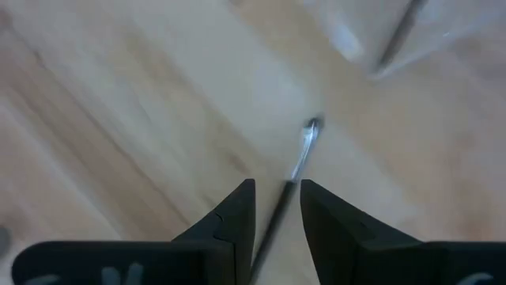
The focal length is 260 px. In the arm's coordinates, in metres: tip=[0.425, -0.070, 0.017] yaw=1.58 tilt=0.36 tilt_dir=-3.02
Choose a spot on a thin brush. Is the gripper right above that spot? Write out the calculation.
Thin brush: pixel (304, 146)
Spot straight below the gripper: (275, 179)
Offset right in the picture ≈ 0.016 m
Offset up in the picture ≈ 0.017 m
Picture right, in the arm's axes = (cos(yaw), sin(yaw)) = (cos(1.58), sin(1.58)) = (-0.009, 1.000)
Picture up, in the arm's axes = (-sin(yaw), cos(yaw)) = (-1.000, -0.009)
Move = offset right * picture right + offset up * picture up = 0.016 * (-0.009, 1.000) + 0.017 * (-1.000, -0.009) = (-0.017, 0.016) m
New position = tip + move = (0.425, -0.070) + (-0.017, 0.016) = (0.408, -0.054) m
Length of the move = sqrt((-0.017)^2 + 0.016^2) = 0.023 m
Lined up (within 0.02 m)? 0.023 >= 0.02, so no
